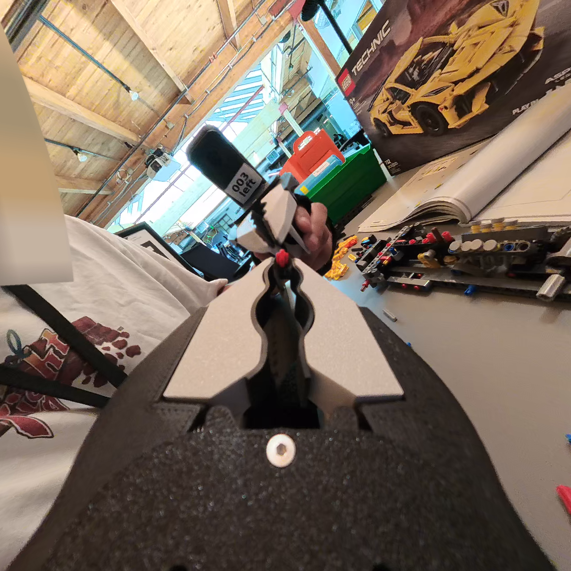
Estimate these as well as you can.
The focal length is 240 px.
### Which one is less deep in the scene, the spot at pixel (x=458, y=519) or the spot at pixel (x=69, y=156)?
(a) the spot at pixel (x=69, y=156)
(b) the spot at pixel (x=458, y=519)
b

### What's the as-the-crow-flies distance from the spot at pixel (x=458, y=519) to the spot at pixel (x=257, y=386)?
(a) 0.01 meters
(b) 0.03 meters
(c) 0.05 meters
c

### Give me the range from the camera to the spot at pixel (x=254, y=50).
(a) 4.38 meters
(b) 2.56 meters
a

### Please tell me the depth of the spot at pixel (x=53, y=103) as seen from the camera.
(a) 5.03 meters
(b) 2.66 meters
b

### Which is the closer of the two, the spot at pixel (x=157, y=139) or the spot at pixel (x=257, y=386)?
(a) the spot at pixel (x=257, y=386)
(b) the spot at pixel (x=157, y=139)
a

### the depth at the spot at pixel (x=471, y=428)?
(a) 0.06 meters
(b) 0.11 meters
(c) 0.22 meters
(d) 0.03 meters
a

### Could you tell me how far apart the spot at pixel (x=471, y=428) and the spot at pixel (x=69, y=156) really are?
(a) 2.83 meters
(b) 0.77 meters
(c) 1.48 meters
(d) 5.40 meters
d

